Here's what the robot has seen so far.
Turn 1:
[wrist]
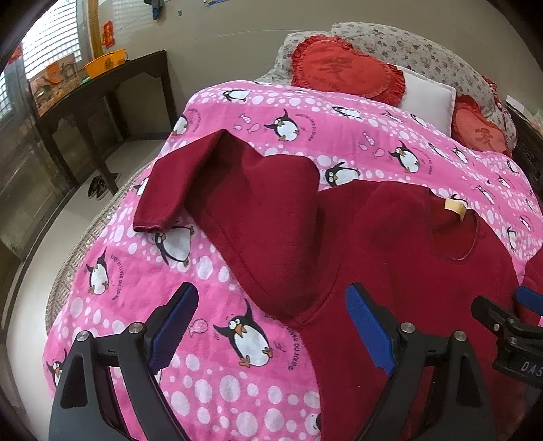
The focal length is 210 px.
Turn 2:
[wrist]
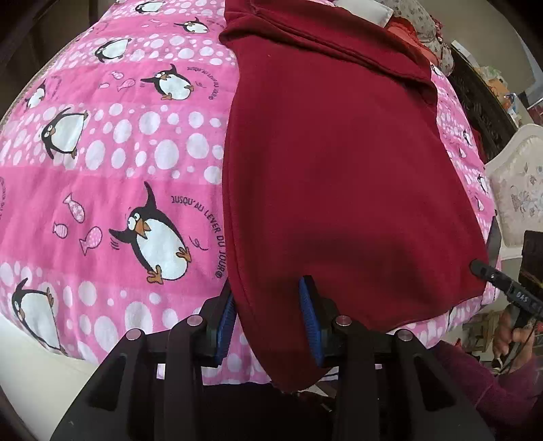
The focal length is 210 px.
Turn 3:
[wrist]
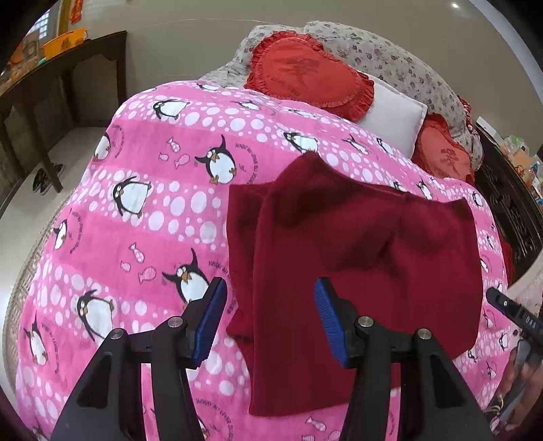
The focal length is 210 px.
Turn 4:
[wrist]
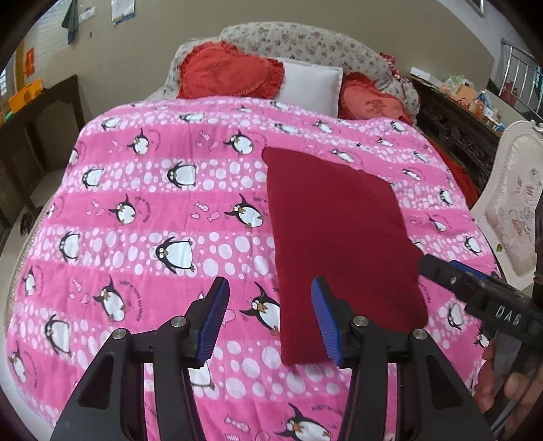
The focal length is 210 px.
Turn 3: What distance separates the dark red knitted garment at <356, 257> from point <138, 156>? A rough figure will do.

0.28 m.

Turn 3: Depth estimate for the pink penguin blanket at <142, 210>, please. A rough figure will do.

0.20 m.

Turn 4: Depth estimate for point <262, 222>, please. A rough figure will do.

0.28 m.

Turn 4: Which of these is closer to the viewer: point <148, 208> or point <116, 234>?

Point <116, 234>.

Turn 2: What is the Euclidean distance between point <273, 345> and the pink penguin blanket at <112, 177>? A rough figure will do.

0.15 m.

